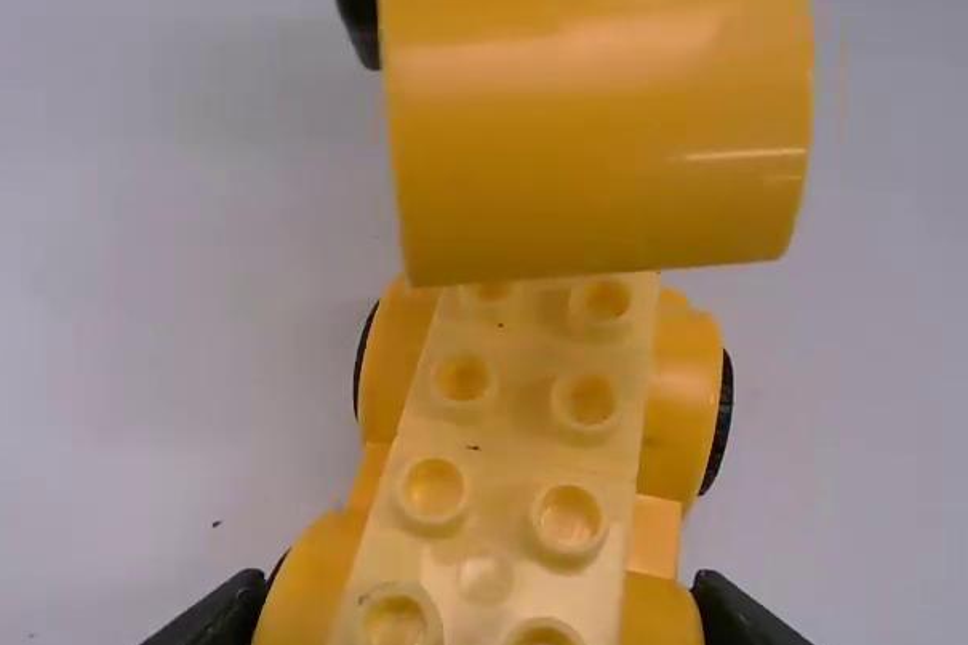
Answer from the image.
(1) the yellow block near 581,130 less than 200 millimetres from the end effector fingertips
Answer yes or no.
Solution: Yes.
